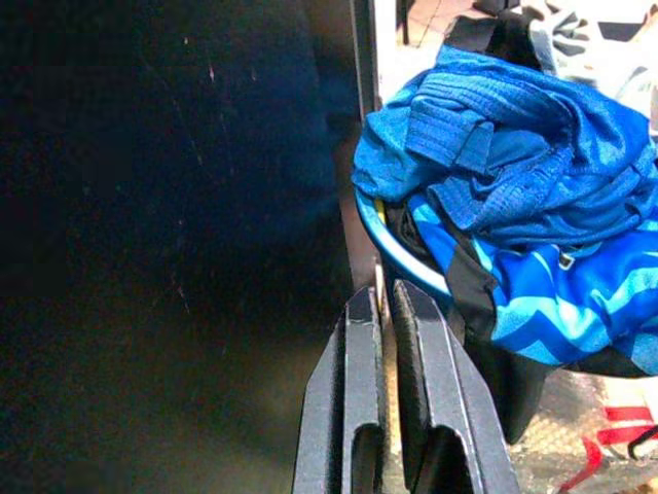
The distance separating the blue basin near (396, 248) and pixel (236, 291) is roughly 0.171 metres.
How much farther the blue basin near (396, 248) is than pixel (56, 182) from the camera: 0.246 metres.
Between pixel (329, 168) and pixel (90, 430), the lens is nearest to pixel (90, 430).
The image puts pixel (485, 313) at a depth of 0.312 metres.
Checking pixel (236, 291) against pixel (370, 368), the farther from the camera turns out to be pixel (236, 291).
